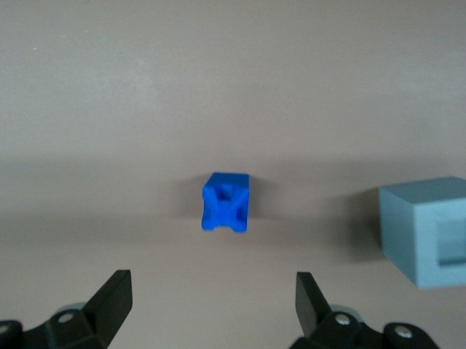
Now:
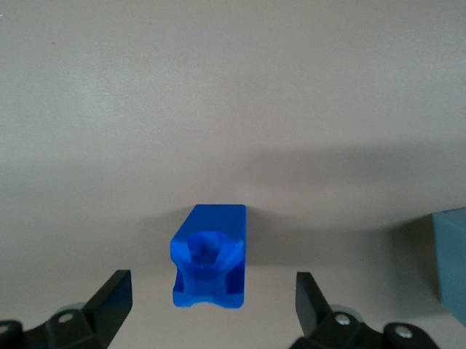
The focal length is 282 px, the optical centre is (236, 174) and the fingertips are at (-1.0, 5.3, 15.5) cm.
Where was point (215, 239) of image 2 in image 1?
[230, 190]
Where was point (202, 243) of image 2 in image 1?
[221, 193]
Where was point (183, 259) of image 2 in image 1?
[211, 199]
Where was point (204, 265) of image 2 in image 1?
[224, 203]
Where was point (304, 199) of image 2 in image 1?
[290, 172]
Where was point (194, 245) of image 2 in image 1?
[217, 191]
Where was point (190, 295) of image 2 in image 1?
[214, 221]
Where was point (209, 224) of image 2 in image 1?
[225, 181]
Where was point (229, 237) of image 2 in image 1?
[240, 186]
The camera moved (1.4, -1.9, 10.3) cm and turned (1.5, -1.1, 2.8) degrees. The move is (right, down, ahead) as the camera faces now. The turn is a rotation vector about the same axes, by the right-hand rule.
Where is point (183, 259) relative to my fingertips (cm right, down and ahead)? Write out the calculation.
In image 1: (211, 199)
Lens distortion: small
With the camera's turn undone = (211, 199) rotated by (-1.5, 1.1, -2.8) degrees = (218, 207)
Disparity in y = 207 − 259 = -52 px
Pixels from centre = 207 − 174 = 33 px
Depth = (focal length × move down − pixels from centre × move ahead) / disparity = (282 × (-1.9) − 33 × 10.3) / (-52) = (-535.8 − 339.9) / (-52) = -875.7 / (-52) = 16.8 cm
Right of the camera = (x − centre x) × depth / focal length = (183 − 236) × 16.8 / 282 = -3.2 cm
Down from the camera = (y − centre y) × depth / focal length = (259 − 174) × 16.8 / 282 = 5.1 cm
Offset = (right, down, depth) − fingertips = (-3.2, 5.1, 16.8) − (-1.0, 5.3, 15.5) = (-2.2, -0.2, 1.3) cm
Is that point where the fingertips would close? maybe
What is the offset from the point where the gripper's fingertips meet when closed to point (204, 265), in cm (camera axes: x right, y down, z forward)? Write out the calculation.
In image 1: (224, 203)
Lens distortion: small
With the camera's turn undone = (224, 203) rotated by (-1.5, 1.1, -2.8) degrees = (231, 211)
Disparity in y = 211 − 265 = -54 px
Pixels from centre = 211 − 174 = 37 px
Depth = (focal length × move down − pixels from centre × move ahead) / disparity = (282 × (-1.9) − 37 × 10.3) / (-54) = (-535.8 − 381.1) / (-54) = -916.9 / (-54) = 17.0 cm
Right of the camera = (x − centre x) × depth / focal length = (204 − 236) × 17.0 / 282 = -1.9 cm
Down from the camera = (y − centre y) × depth / focal length = (265 − 174) × 17.0 / 282 = 5.5 cm
Offset = (right, down, depth) − fingertips = (-1.9, 5.5, 17.0) − (-1.0, 5.3, 15.5) = (-0.9, 0.2, 1.5) cm
Is that point where the fingertips would close? maybe
